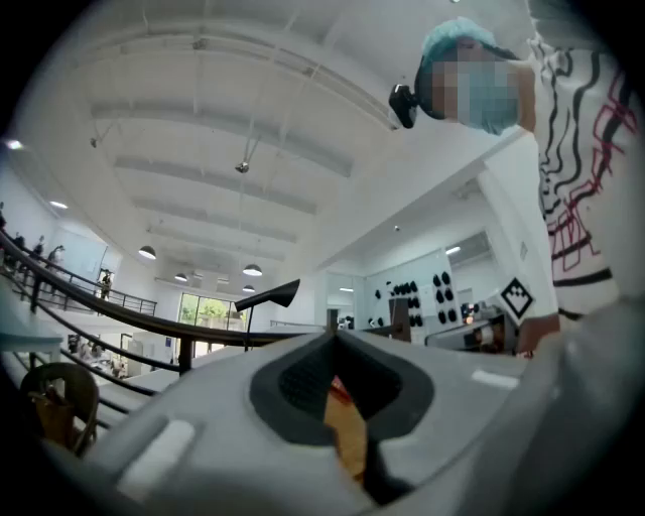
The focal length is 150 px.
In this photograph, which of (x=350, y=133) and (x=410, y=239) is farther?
(x=410, y=239)

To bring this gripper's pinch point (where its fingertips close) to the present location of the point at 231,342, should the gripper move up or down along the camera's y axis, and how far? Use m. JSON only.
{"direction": "down", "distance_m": 0.405}

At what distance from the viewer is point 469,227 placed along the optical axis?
232.2 centimetres

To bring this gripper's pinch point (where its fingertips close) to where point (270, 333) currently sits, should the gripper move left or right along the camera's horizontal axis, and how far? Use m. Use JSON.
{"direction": "left", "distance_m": 0.344}

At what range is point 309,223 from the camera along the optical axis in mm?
4249

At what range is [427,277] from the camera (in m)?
2.999

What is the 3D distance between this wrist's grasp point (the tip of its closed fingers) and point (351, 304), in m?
4.598

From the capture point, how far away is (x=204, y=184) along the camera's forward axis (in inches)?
104.82

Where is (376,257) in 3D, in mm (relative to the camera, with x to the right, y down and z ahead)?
(1375, 70, 4297)

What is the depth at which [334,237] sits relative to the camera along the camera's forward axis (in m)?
2.842

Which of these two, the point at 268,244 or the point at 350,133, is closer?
the point at 350,133

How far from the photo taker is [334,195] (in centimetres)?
335.5

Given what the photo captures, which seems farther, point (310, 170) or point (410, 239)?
point (410, 239)

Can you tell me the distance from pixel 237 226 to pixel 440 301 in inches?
212.31

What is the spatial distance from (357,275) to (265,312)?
446.6 cm

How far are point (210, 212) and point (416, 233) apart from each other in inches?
212.05

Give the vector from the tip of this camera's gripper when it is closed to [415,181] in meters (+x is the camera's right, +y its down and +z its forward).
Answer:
(0.920, -0.839, 1.301)

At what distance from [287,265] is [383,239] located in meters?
3.343

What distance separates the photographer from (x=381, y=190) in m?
1.887

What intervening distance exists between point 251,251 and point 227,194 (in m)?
2.398

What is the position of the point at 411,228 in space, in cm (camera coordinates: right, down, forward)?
(202.4, -65.9, 343.5)

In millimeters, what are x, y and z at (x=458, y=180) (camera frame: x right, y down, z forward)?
(1229, -709, 1105)

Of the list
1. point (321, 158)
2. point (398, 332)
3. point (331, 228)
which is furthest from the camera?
point (331, 228)

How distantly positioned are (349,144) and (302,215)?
7.031 feet

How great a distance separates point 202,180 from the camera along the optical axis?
252.1 cm

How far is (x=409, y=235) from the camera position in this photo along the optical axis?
11.365 ft

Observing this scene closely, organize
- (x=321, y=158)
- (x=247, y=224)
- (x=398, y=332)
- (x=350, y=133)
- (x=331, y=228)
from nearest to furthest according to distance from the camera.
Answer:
(x=398, y=332) → (x=350, y=133) → (x=321, y=158) → (x=331, y=228) → (x=247, y=224)
